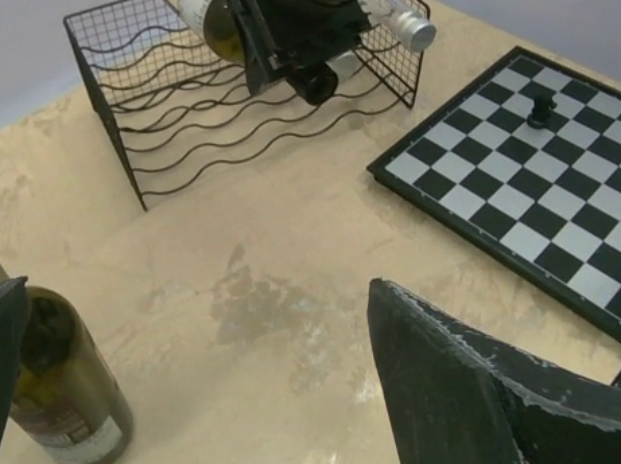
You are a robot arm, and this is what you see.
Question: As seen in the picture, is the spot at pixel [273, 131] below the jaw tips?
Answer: No.

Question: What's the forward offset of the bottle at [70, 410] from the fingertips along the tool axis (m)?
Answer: About 0.068 metres, forward only.

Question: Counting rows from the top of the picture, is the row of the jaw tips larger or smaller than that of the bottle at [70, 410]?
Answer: The row number is smaller for the jaw tips.

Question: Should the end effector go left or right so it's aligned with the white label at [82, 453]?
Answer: Left, that's it.

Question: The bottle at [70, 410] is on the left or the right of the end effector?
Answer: Left, that's it.

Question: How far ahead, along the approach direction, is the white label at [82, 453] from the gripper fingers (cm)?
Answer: 6.2 centimetres along the approach axis.

